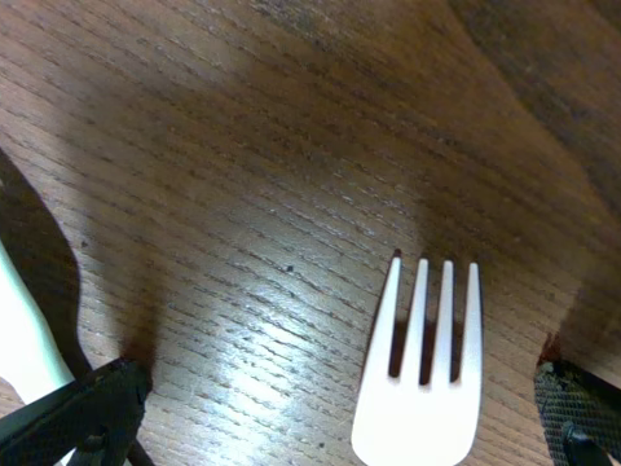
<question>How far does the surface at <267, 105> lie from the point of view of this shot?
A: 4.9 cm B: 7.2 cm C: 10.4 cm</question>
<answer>B</answer>
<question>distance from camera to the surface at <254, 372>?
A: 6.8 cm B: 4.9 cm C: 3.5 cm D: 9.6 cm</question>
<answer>D</answer>
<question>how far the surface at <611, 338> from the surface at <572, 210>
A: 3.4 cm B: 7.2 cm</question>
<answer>A</answer>
